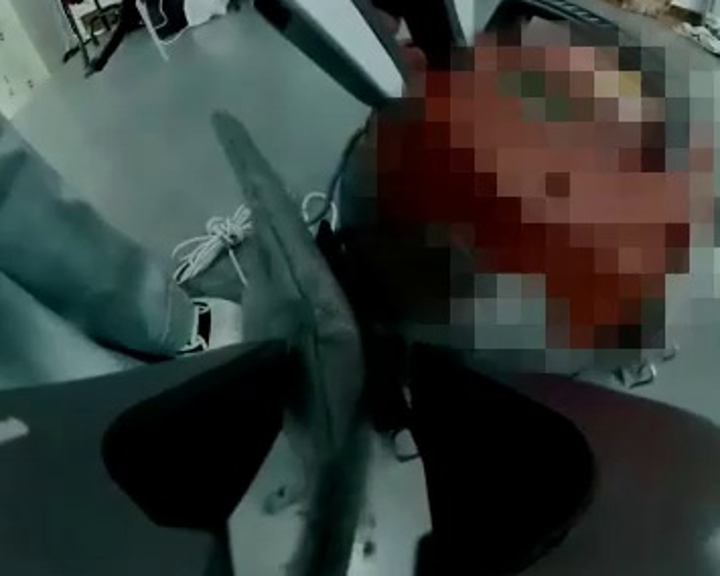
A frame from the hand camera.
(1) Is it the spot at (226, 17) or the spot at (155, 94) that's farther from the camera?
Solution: I'd go with the spot at (226, 17).
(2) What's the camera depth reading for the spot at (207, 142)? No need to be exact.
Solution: Around 75 cm.
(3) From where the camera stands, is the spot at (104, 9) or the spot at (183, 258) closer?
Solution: The nearer one is the spot at (183, 258).
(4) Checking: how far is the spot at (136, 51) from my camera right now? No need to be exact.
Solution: About 108 cm.
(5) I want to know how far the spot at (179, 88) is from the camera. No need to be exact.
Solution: Somewhere near 88 cm.
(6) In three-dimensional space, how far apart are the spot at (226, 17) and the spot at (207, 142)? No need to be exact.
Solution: Estimated: 118 cm.
